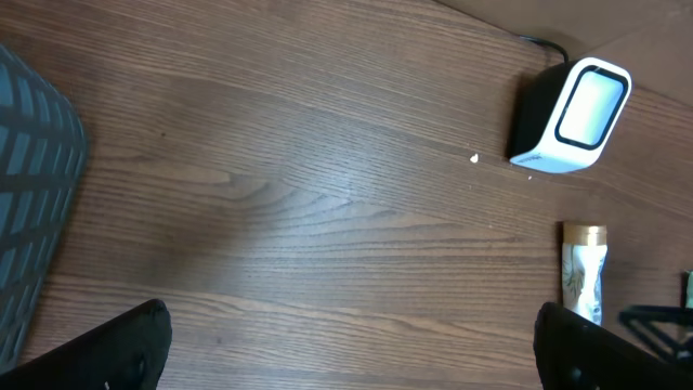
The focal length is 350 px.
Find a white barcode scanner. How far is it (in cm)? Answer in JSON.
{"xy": [576, 95], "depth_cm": 38.0}
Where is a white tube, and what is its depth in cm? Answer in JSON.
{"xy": [583, 236], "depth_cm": 45.5}
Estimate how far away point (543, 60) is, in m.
0.465
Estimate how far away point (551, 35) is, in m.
0.441
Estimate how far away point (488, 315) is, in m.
0.450
